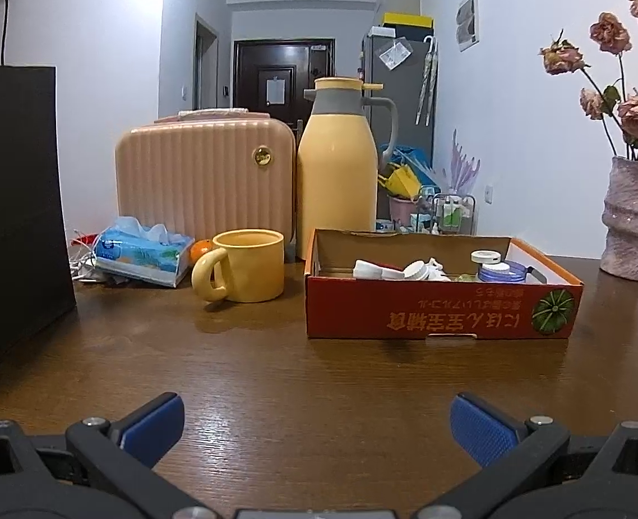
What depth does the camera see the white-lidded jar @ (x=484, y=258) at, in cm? about 52.4 centimeters
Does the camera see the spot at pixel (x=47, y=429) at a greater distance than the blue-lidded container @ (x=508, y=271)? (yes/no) no
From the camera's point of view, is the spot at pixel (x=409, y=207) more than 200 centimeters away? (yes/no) yes
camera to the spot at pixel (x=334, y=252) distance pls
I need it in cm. about 65.1 centimeters
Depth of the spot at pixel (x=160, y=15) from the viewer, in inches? about 96.0 inches
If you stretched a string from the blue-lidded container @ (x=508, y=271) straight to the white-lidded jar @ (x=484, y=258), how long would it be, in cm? about 3.7 centimeters
